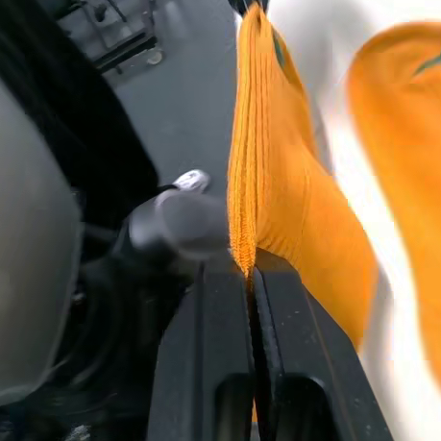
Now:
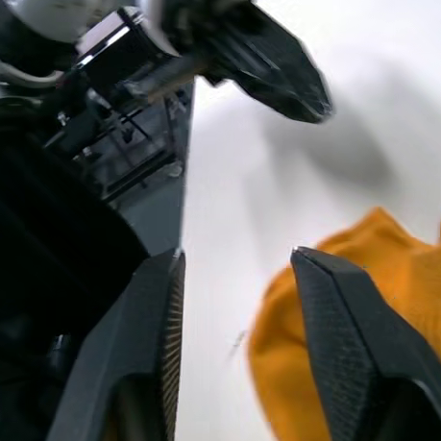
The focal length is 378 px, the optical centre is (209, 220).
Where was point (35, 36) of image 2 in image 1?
out of view
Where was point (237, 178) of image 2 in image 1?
[293, 13]
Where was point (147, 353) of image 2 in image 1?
on the gripper
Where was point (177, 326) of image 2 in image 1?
on the gripper
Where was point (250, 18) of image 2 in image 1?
out of view
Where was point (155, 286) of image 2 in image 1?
on the gripper
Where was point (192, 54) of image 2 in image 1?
out of view
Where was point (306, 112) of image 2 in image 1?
moved
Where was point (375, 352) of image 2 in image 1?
on the gripper
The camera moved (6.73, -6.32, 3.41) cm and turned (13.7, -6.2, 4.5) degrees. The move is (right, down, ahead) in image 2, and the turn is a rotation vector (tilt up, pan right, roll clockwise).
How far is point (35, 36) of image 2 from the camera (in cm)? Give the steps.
Same point in image 1: out of view, so can't triangulate
Estimated depth ~ 25.2 cm
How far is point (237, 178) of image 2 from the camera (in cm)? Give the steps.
Same point in image 1: (293, 13)
Lens distortion: small
With the camera's turn undone = (293, 13) rotated by (-13.7, 6.2, -4.5) degrees = (315, 108)
Disparity in x = 315 - 237 = 78 px
Pixels from centre = 315 - 209 = 106 px
Depth = (focal length * move right - pixels from centre * move ahead) / disparity = (378 * 6.73 - 106 * 3.41) / 78 = (2543.94 - 361.46) / 78 = 2182.48 / 78 = 28.0 cm
